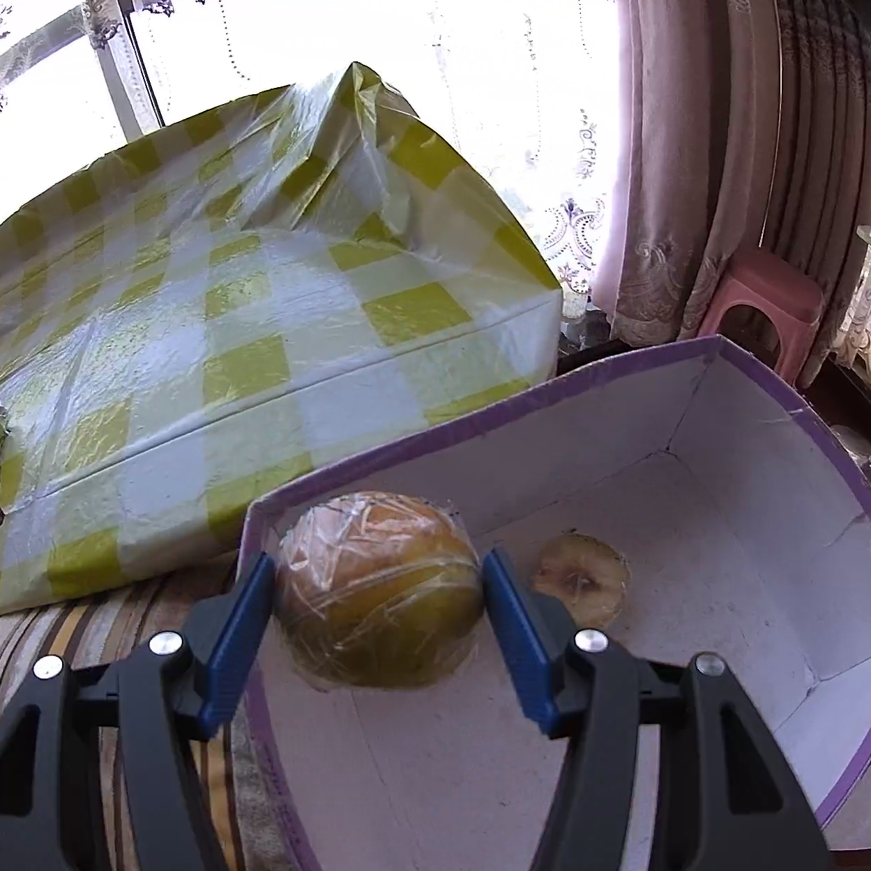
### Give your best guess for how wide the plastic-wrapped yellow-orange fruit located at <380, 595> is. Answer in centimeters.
5.2

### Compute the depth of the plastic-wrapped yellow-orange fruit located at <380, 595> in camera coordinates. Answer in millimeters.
95

